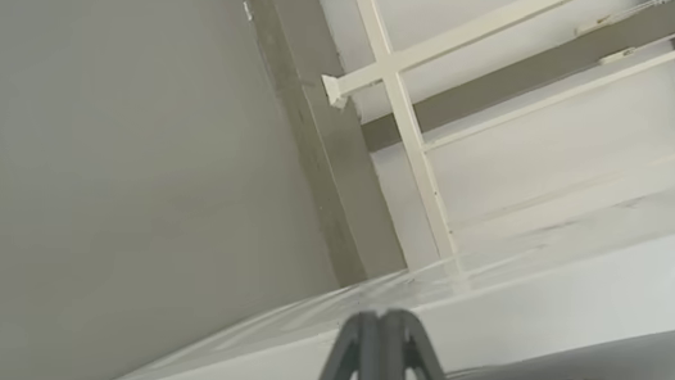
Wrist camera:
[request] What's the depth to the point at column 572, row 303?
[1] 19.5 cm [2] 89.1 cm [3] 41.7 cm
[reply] 3
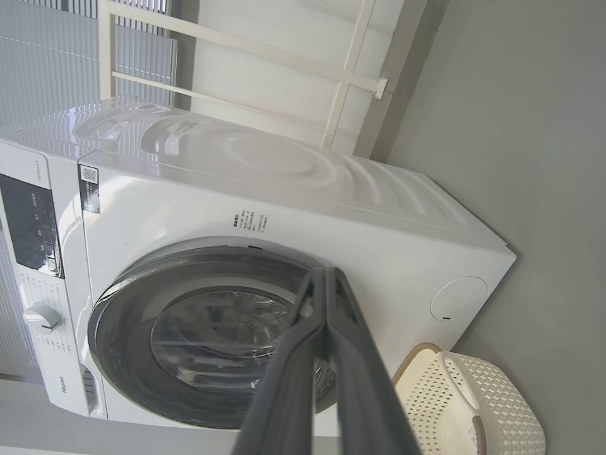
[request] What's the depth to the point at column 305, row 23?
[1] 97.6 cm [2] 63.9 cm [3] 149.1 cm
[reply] 1
